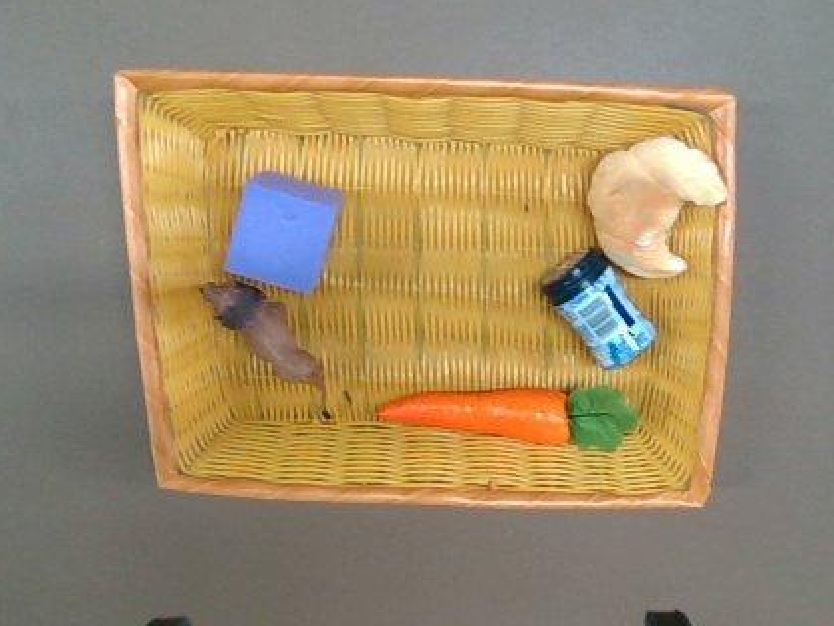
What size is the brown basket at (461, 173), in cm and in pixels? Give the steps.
True span ≈ 39.2 cm
Opposite edges: (132, 282), (729, 300)
Apparent span = √((729 − 132)² + (300 − 282)²) = 597 px
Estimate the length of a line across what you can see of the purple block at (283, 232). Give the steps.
True span ≈ 6.0 cm
Opposite edges: (237, 219), (329, 245)
Apparent span = √((329 − 237)² + (245 − 219)²) = 96 px
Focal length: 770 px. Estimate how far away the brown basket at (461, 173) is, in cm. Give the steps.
Depth = focal length × true span ÷ apparent span = 770 × 39.2 ÷ 597 = 50.6 cm
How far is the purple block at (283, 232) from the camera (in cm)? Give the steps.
Depth = focal length × true span ÷ apparent span = 770 × 6.0 ÷ 96 = 48.1 cm
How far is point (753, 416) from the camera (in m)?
0.592
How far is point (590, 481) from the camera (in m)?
0.553
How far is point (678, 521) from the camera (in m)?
0.611
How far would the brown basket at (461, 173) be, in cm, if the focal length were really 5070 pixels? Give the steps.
Depth = focal length × true span ÷ apparent span = 5070 × 39.2 ÷ 597 = 332.9 cm
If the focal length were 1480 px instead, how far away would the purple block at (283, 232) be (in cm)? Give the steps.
Depth = focal length × true span ÷ apparent span = 1480 × 6.0 ÷ 96 = 92.5 cm
